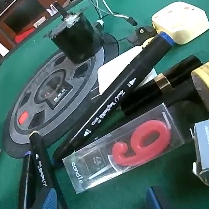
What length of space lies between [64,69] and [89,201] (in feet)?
0.70

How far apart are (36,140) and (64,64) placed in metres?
0.15

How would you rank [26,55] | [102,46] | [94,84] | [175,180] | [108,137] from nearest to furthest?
[175,180] < [108,137] < [94,84] < [102,46] < [26,55]

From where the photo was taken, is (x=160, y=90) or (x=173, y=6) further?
(x=173, y=6)

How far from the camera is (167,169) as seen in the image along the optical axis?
0.13m

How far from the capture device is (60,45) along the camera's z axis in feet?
0.91

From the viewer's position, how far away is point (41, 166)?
0.18 m

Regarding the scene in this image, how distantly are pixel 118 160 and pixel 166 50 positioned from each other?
0.09m

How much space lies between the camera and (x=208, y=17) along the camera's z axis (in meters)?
0.20

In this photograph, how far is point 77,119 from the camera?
0.710ft

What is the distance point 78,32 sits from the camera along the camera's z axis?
26.3cm

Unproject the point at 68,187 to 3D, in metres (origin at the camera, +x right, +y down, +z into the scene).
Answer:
(-0.030, 0.069, 0.166)

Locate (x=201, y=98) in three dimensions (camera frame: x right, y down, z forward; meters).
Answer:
(0.065, -0.006, 0.132)

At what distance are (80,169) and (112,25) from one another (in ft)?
0.80

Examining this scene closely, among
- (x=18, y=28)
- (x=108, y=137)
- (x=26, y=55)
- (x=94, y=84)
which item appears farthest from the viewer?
(x=18, y=28)

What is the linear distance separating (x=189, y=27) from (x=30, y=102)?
0.25 m

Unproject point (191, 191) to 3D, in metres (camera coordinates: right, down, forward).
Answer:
(0.052, 0.049, 0.108)

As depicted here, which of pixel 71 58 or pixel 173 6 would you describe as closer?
pixel 173 6

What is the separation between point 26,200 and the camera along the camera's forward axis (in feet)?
0.53

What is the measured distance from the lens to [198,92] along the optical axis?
0.13 meters

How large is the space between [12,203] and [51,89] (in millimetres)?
164

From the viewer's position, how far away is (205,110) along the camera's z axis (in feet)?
0.42

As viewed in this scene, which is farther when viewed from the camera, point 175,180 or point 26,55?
point 26,55
